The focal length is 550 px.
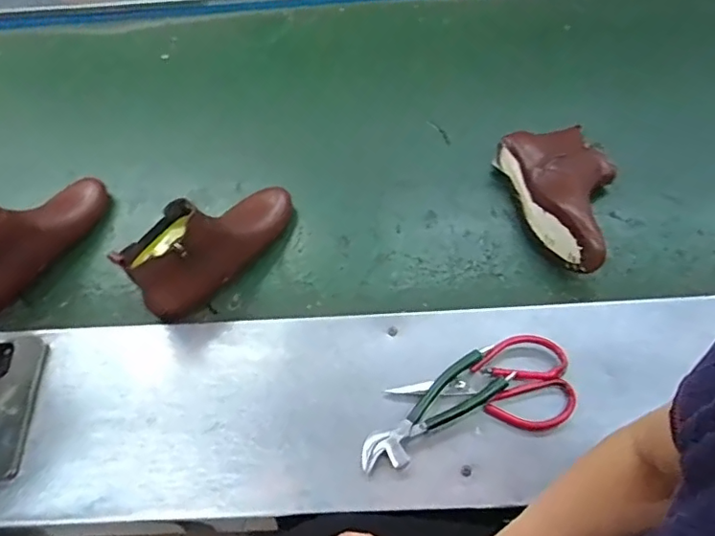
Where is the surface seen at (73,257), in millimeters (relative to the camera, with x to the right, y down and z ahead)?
(-429, -15, 824)

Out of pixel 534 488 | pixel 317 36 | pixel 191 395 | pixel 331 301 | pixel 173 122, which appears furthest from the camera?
pixel 173 122

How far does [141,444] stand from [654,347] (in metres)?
0.600

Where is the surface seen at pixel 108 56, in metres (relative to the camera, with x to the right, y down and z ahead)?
(-0.517, -0.439, 1.133)

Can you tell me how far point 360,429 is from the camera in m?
0.613

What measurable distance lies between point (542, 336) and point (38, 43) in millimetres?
1146

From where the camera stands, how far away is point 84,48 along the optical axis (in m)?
1.132

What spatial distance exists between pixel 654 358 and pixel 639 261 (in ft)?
0.510

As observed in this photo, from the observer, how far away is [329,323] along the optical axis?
2.221 ft

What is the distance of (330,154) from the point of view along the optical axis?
3.813ft

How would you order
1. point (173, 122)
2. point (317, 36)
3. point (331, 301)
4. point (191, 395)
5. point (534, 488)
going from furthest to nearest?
1. point (173, 122)
2. point (317, 36)
3. point (331, 301)
4. point (191, 395)
5. point (534, 488)

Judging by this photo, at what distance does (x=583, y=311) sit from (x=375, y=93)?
2.047ft

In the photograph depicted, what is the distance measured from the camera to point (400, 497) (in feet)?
1.866

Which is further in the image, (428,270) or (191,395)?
(428,270)

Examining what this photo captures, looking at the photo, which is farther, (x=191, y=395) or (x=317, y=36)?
(x=317, y=36)

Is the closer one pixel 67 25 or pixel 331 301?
pixel 331 301

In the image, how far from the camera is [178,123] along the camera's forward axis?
1.196 metres

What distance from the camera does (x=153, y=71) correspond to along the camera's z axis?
1140mm

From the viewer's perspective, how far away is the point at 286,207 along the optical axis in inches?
32.25

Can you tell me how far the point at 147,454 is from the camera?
61.4 centimetres

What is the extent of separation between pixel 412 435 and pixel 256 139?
0.805 m

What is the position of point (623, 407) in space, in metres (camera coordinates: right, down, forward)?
(0.296, 0.155, 0.607)

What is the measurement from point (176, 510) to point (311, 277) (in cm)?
33.2
